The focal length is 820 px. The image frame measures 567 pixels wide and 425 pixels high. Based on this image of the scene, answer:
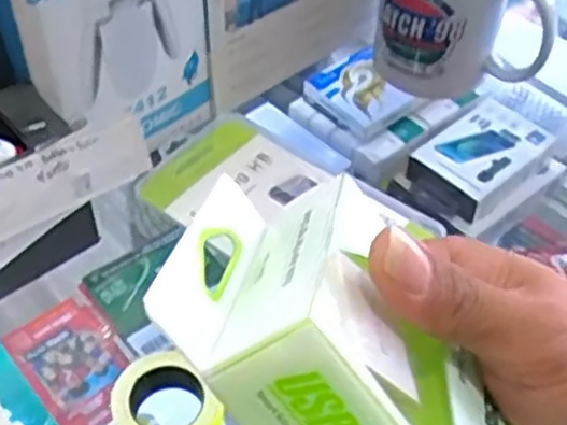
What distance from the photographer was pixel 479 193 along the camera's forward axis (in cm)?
73.8

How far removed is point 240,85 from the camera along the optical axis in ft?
1.730

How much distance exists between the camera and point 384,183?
0.764 m

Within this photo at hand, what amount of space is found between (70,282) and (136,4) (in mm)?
374

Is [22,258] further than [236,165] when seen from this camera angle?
No

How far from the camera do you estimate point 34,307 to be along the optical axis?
0.733 meters

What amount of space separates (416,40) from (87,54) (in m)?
0.210

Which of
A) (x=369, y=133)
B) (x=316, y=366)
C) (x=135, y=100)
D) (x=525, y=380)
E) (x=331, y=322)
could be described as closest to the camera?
(x=316, y=366)

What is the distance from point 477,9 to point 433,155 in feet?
0.918

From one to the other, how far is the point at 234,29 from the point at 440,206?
1.094 feet

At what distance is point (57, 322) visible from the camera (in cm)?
72.2

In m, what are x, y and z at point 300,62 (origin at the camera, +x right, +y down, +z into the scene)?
(0.012, -0.102, 0.554)

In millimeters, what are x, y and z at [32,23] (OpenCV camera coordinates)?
(-121, -91, 390)

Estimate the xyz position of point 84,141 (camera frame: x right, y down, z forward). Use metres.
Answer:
(-0.098, -0.035, 0.402)

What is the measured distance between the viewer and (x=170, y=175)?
49.0 cm

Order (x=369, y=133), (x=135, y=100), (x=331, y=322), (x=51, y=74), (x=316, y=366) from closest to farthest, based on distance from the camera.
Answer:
(x=316, y=366) < (x=331, y=322) < (x=51, y=74) < (x=135, y=100) < (x=369, y=133)

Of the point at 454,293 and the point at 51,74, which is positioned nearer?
the point at 454,293

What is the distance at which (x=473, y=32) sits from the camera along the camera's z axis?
1.661 feet

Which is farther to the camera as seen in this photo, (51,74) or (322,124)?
(322,124)

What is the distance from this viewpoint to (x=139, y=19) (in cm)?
43.4

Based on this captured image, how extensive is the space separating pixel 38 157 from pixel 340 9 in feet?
0.799

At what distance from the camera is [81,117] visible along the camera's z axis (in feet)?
1.453

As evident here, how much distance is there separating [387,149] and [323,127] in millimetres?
64
